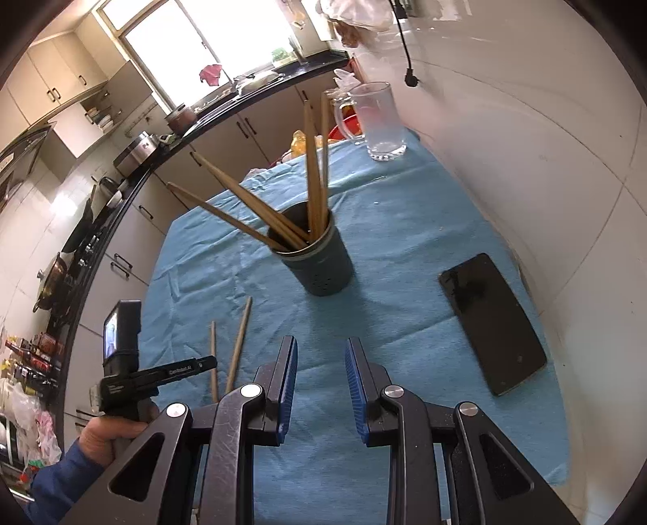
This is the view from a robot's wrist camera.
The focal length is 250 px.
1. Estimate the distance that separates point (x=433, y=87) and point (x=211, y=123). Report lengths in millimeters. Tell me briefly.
Looks like 1265mm.
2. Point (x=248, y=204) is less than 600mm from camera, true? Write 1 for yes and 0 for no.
1
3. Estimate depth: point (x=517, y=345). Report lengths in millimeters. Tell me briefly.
About 193mm.
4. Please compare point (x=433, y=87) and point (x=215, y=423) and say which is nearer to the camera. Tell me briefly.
It's point (x=215, y=423).
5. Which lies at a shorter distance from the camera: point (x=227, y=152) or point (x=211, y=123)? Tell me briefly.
I'd say point (x=211, y=123).
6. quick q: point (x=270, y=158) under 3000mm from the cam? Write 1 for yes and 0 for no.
1
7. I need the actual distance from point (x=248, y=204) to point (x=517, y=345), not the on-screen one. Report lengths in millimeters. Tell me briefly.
Approximately 338mm.
